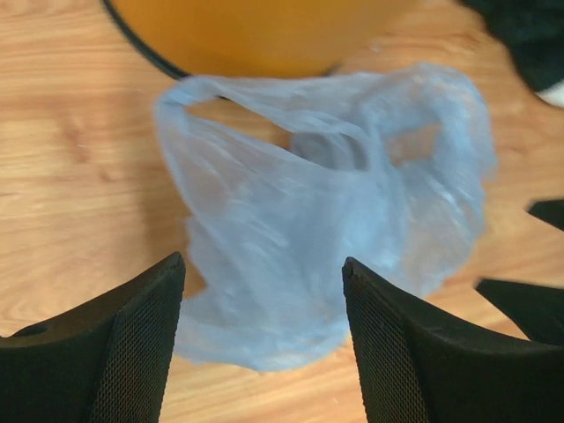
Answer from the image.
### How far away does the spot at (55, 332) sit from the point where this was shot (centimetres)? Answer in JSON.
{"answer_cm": 7.2}

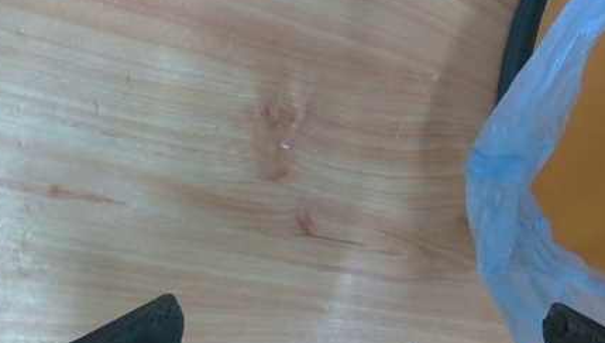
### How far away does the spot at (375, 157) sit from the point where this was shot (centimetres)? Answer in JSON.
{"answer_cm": 21.0}

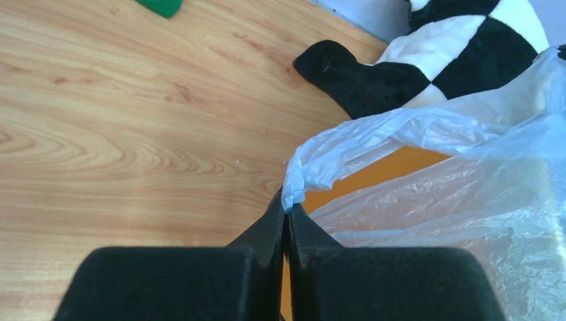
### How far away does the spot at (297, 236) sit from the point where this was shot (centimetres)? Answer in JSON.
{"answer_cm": 9.1}

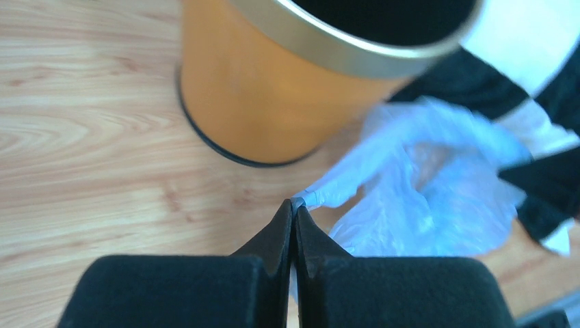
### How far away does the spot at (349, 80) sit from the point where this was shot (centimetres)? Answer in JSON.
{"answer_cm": 19.1}

